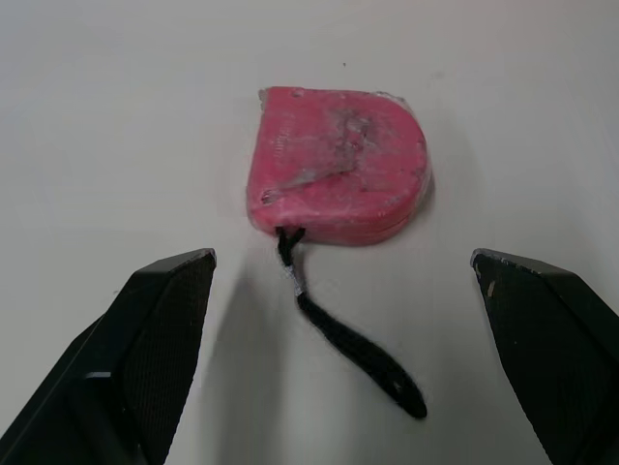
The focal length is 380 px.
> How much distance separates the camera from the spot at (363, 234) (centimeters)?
I'd say 11.8 centimeters.
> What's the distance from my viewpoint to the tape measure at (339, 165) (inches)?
It's 4.7 inches away.
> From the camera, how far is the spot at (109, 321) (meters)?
About 0.062 meters from the camera.
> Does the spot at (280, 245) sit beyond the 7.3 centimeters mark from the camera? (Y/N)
Y
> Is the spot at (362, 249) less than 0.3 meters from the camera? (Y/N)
Y
